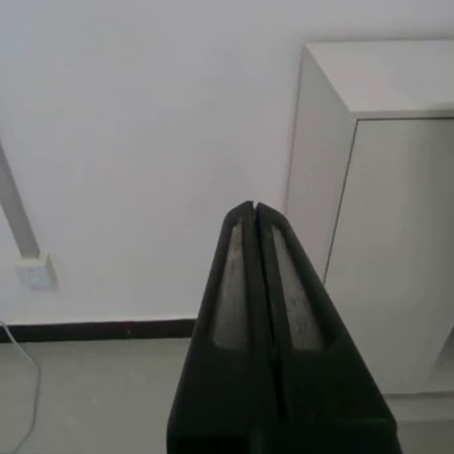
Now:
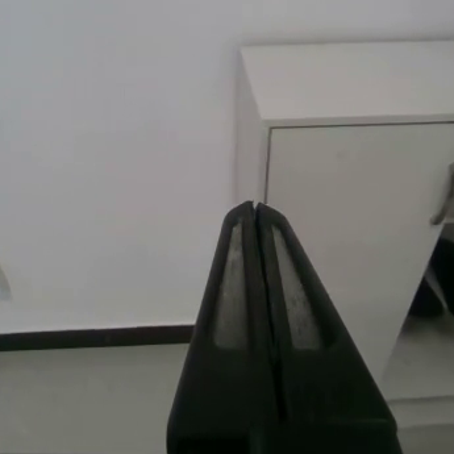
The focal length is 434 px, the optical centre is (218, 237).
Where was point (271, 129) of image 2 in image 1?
[358, 121]
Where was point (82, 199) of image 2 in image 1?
[136, 191]
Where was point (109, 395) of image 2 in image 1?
[153, 386]
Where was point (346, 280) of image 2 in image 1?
[410, 272]
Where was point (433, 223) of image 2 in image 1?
out of view
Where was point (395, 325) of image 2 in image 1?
[450, 319]
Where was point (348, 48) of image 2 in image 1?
[412, 44]
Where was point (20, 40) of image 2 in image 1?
[91, 34]
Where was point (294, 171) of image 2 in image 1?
[375, 163]
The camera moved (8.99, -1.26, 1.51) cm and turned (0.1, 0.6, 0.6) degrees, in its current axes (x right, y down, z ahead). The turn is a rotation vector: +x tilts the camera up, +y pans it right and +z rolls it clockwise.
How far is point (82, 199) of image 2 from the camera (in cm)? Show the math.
Match in image 1: (136, 191)
Lens distortion: small
Corrected for the turn = (136, 191) rotated by (-0.1, -0.6, -0.6) degrees = (131, 193)
Disparity in x = 131 - 82 = 49 px
Pixels from centre = 131 - 218 = -87 px
Depth = (focal length · move right - pixels from centre · move ahead) / disparity = (434 · 8.99 - (-87) · 1.51) / 49 = (3901.66 - (-131.37)) / 49 = 4033.03 / 49 = 82.3 cm
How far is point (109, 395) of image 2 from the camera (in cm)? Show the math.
Match in image 1: (153, 386)
Lens distortion: small
Corrected for the turn = (153, 386) rotated by (-0.1, -0.6, -0.6) degrees = (150, 388)
Disparity in x = 150 - 109 = 41 px
Pixels from centre = 150 - 218 = -68 px
Depth = (focal length · move right - pixels from centre · move ahead) / disparity = (434 · 8.99 - (-68) · 1.51) / 41 = (3901.66 - (-102.68)) / 41 = 4004.34 / 41 = 97.7 cm
